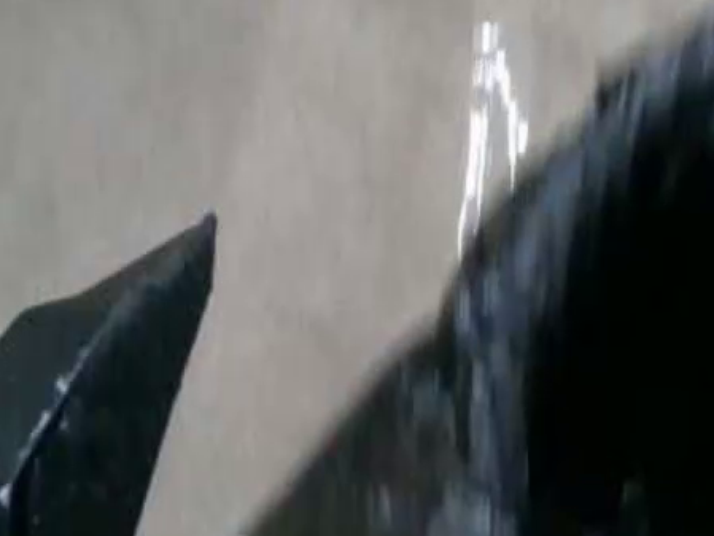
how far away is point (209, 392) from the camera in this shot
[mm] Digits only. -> 446
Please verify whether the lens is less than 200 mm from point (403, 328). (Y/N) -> N.
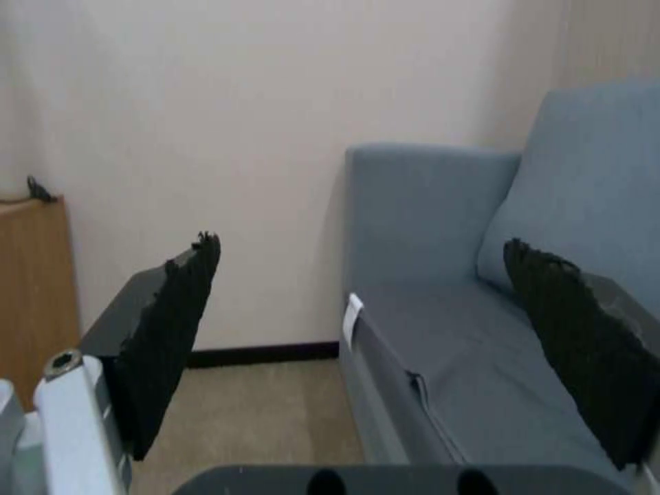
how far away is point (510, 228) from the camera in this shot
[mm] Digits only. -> 877
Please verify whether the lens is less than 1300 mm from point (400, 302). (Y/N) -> Y.
